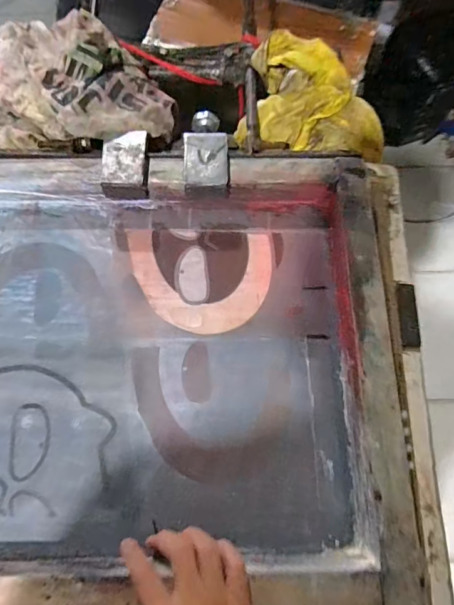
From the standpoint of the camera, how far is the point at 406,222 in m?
1.359

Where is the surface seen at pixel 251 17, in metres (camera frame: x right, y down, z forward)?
(0.053, -0.623, 0.892)

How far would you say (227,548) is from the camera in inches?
14.25

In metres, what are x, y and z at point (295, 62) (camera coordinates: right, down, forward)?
(0.091, -0.316, 0.539)

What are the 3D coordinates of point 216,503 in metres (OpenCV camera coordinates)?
(-0.010, 0.207, 0.420)

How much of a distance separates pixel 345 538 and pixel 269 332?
0.724 feet

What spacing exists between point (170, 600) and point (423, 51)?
4.750ft

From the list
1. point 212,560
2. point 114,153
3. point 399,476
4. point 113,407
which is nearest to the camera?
point 212,560

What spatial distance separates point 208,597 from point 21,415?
261 millimetres

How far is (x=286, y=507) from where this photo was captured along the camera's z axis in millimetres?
417

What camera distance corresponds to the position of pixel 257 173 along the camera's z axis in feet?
1.635

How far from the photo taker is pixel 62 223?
51.5cm

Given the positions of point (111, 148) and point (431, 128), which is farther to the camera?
point (431, 128)

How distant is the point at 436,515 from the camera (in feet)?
1.375

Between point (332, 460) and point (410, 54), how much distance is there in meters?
1.272

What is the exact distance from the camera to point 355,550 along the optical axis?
1.303 ft

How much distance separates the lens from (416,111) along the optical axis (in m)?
1.280

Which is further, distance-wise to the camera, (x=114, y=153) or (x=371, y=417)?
(x=114, y=153)

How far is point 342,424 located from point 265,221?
0.255 meters

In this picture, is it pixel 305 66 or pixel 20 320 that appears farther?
pixel 305 66

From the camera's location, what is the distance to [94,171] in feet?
1.643

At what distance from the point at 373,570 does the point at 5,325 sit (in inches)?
17.89

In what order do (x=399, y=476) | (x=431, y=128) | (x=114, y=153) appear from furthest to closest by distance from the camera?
(x=431, y=128)
(x=114, y=153)
(x=399, y=476)
